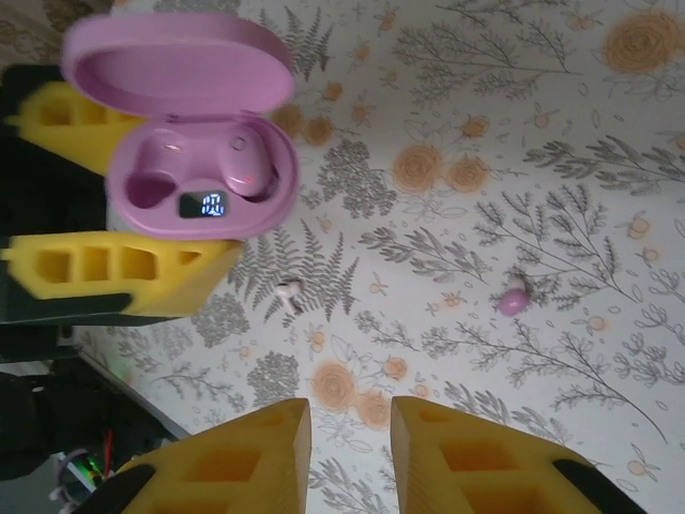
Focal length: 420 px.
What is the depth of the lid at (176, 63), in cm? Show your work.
Real size ≈ 5.8 cm
Opposite edges: (62, 66), (290, 62)
Size in the image = sqrt((290 - 62)^2 + (66 - 62)^2) = 228 px
Depth = focal length * real size / size in the image = 420 * 5.8 / 228 = 10.7 cm
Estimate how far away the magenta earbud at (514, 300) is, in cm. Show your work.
Real size ≈ 2.7 cm
Opposite edges: (507, 316), (523, 282)
Size in the image = sqrt((523 - 507)^2 + (316 - 282)^2) = 38 px
Depth = focal length * real size / size in the image = 420 * 2.7 / 38 = 29.8 cm
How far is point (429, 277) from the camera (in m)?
0.327
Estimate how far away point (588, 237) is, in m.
0.283
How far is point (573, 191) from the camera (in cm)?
29.1
